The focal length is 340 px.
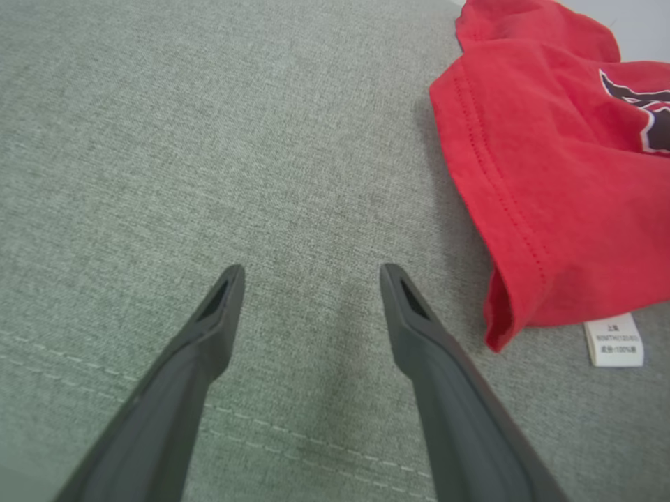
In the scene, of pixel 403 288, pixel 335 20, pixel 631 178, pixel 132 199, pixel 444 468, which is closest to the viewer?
pixel 444 468

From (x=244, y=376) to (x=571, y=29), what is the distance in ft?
0.998

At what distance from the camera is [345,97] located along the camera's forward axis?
16.3 cm

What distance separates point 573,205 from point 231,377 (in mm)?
134

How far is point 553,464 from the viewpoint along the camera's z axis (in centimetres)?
12.3

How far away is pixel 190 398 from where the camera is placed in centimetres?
6.9

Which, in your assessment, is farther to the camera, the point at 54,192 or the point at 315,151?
the point at 315,151

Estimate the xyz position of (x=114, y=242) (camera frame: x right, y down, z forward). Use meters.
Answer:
(-0.074, -0.003, 0.108)

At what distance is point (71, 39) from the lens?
0.452 feet

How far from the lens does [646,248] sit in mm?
138

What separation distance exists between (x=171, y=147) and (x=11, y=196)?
0.056 m

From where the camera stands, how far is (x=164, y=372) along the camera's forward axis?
6.7 cm

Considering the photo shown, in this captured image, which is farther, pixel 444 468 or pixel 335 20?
pixel 335 20

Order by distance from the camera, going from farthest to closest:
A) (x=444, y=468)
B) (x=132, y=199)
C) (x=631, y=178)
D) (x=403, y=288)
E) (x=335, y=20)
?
(x=335, y=20)
(x=631, y=178)
(x=132, y=199)
(x=403, y=288)
(x=444, y=468)

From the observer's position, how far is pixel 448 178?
0.155m

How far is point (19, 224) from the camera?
0.102m

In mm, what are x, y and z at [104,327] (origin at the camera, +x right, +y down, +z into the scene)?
(-72, 24, 100)

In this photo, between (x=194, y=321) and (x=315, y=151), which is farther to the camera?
(x=315, y=151)

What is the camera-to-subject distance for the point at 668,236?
0.141 meters

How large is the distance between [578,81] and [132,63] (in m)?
0.213

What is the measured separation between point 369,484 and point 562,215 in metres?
0.114

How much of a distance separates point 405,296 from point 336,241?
0.046 metres

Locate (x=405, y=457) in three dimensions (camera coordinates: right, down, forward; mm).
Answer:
(23, 68, 115)
